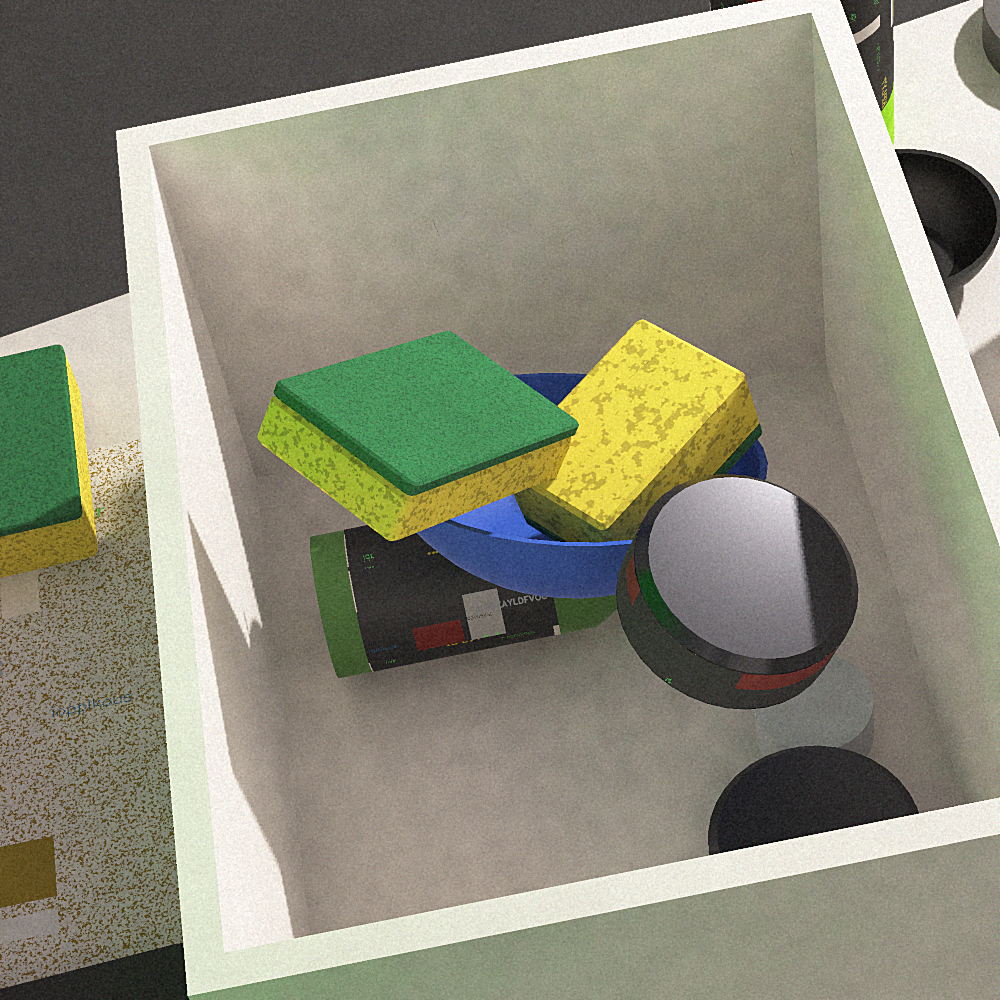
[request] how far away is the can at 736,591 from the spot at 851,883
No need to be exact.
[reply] 149 mm
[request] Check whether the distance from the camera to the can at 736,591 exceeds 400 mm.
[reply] yes
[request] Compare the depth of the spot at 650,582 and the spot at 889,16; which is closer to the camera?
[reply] the spot at 650,582
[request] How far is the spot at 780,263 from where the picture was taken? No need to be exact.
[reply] 1147 mm
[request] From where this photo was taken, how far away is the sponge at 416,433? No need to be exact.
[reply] 924 mm
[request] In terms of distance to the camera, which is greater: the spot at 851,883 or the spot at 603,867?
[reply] the spot at 603,867
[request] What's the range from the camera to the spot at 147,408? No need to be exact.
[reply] 948 mm
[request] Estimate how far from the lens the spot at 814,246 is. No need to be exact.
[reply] 1142 mm
